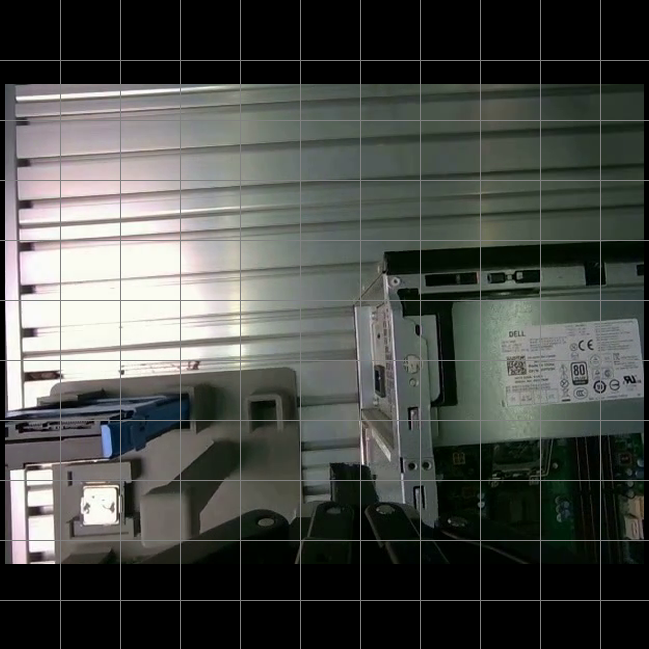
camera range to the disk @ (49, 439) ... 214 mm
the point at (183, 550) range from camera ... 88 mm
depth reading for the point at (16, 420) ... 224 mm
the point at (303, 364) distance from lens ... 372 mm
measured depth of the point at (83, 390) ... 358 mm
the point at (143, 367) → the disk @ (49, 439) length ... 159 mm
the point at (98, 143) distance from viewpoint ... 380 mm
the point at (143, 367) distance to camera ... 370 mm
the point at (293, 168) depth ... 383 mm
